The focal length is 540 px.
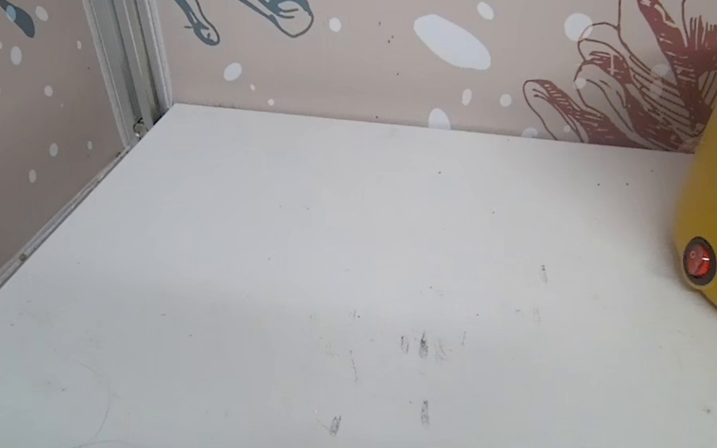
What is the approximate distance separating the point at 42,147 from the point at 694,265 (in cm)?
43.5

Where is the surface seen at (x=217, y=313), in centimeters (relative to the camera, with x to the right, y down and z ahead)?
(-7.5, 4.5, 27.7)

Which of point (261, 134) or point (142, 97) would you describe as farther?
point (142, 97)

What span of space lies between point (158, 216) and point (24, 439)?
0.513ft

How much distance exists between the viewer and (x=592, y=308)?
0.287 meters

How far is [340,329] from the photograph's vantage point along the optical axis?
27.1 centimetres

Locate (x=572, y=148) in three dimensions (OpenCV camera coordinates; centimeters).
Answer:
(15.5, -4.9, 41.6)

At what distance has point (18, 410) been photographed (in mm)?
226

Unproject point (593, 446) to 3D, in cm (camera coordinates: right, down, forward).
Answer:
(9.8, 8.8, 22.4)

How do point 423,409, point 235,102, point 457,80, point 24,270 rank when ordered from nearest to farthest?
point 423,409, point 24,270, point 457,80, point 235,102

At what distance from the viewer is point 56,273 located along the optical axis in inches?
11.67

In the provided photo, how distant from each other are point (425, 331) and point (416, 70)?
9.94 inches

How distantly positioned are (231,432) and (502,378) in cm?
12.6

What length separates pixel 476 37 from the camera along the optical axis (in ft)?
1.449

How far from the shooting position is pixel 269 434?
0.222 metres

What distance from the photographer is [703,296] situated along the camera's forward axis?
296 millimetres

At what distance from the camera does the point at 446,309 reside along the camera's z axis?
0.931 feet

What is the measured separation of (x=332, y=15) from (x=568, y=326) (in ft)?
0.973

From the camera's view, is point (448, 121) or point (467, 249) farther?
point (448, 121)

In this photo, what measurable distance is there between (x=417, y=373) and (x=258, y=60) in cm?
32.2

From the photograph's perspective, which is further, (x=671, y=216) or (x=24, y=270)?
(x=671, y=216)

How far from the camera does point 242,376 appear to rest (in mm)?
245

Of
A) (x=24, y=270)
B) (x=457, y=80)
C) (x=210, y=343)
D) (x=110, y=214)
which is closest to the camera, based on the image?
(x=210, y=343)
